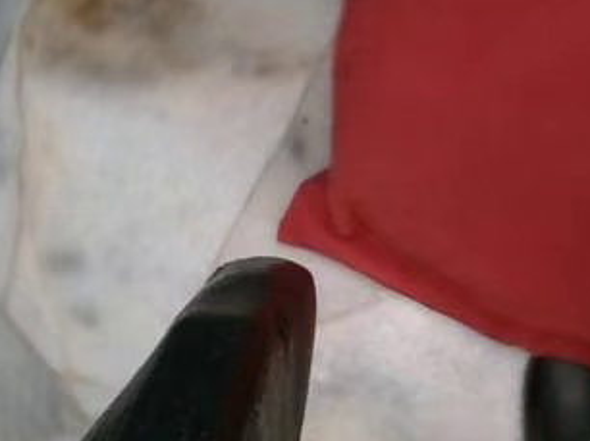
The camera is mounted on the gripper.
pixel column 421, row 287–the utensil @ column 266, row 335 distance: not found
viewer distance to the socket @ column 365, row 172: socket not visible
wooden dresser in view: nope
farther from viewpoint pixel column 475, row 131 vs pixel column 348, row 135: pixel column 348, row 135
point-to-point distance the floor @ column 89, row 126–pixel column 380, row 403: 0.34 metres
